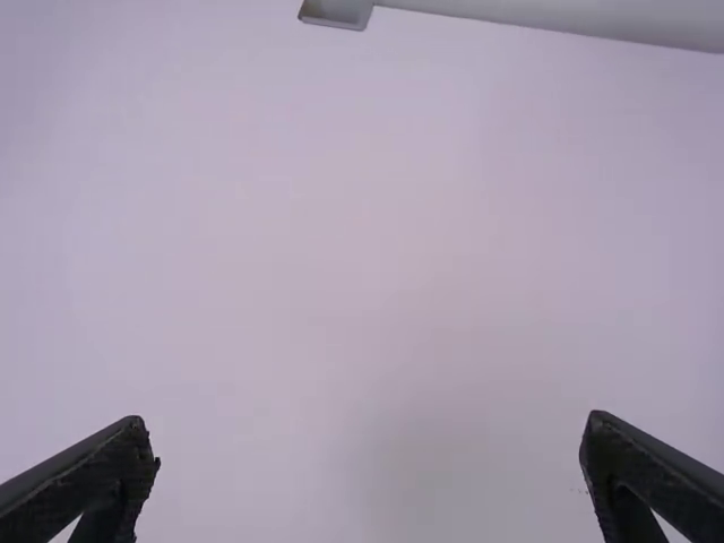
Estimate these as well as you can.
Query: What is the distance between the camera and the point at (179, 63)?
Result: 393 millimeters or so.
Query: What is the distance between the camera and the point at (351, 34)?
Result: 388 millimeters or so.
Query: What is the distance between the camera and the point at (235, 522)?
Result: 274 millimeters or so.
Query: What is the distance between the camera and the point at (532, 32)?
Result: 371 millimeters or so.
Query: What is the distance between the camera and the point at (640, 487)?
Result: 74 millimeters or so.
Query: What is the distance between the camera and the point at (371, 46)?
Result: 381 millimeters or so.
